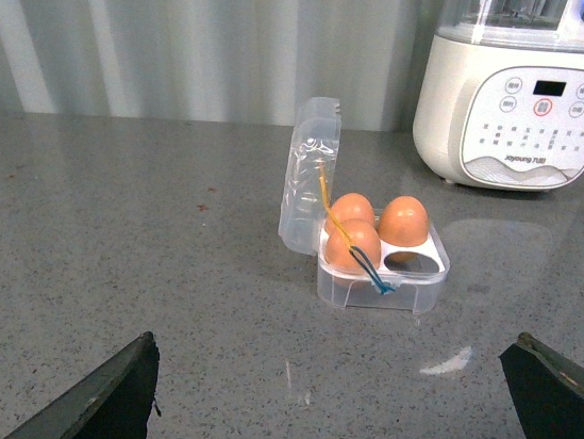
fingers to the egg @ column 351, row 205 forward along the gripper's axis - 25 centimetres.
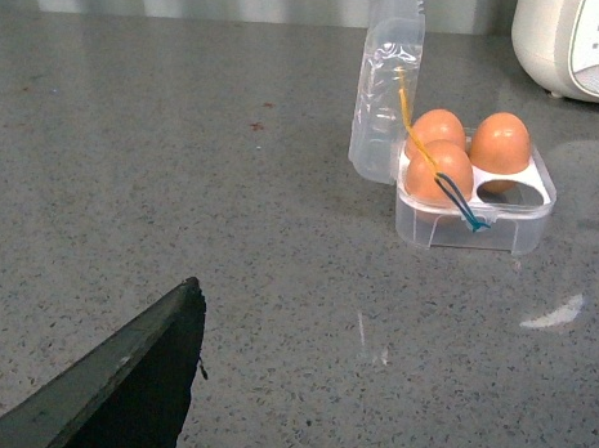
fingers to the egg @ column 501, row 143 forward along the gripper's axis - 23 centimetres.
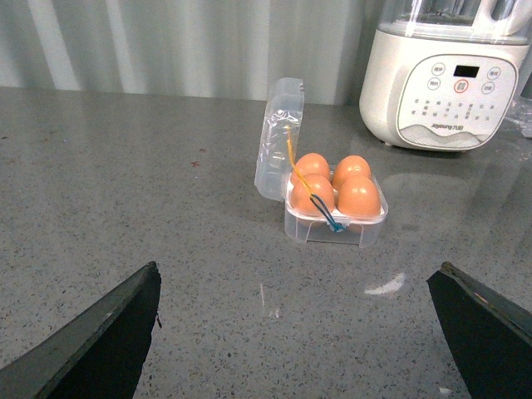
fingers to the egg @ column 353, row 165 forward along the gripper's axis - 24 centimetres.
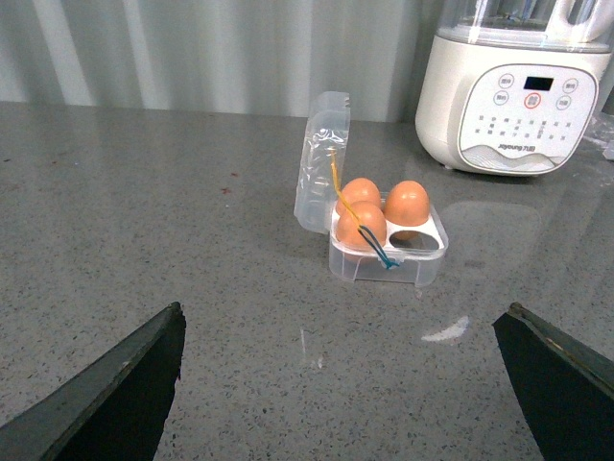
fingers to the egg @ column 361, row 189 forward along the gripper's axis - 24 centimetres.
